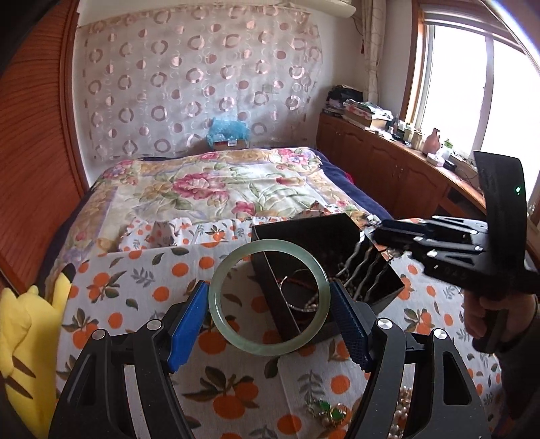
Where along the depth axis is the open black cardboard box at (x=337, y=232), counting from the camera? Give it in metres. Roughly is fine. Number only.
0.26
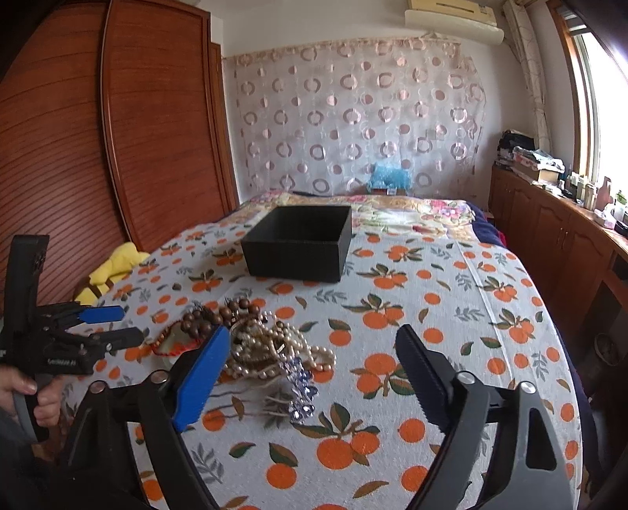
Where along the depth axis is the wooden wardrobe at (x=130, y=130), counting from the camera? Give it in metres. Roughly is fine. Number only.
0.66
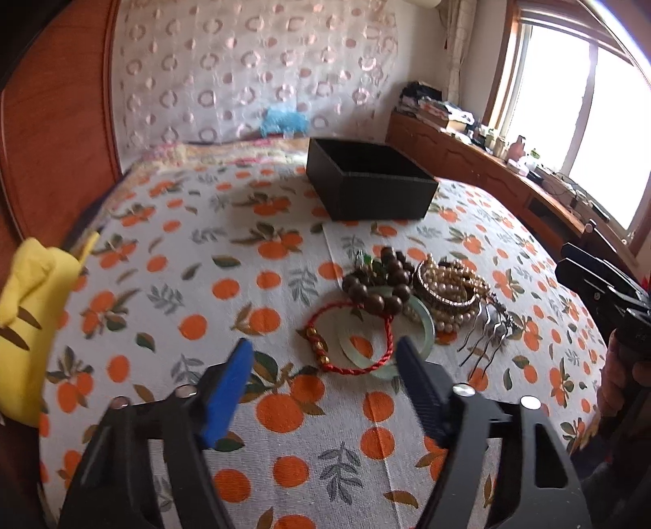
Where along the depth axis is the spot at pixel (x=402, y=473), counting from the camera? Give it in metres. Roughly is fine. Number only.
0.11
